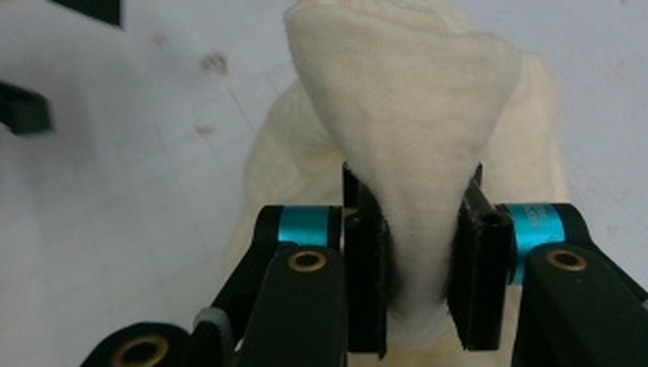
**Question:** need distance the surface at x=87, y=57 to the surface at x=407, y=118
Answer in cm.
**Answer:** 27.7

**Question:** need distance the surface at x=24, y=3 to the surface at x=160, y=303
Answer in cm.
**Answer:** 28.0

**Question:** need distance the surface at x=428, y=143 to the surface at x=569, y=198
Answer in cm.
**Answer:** 13.4

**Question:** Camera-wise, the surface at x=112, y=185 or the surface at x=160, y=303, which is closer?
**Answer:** surface at x=160, y=303

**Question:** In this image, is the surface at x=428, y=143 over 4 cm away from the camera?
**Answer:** Yes.

